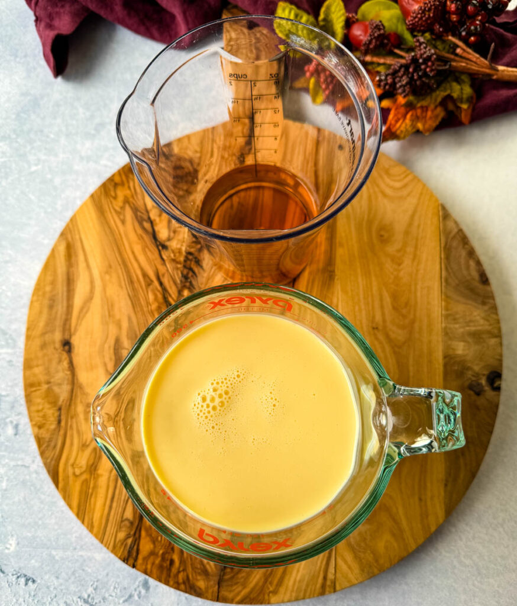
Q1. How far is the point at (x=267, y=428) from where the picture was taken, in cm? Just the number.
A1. 45.1

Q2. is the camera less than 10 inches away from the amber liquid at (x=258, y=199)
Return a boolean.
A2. false

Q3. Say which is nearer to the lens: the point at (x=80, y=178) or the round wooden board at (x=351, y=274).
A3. round wooden board at (x=351, y=274)

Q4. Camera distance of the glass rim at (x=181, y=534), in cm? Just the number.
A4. 42.8

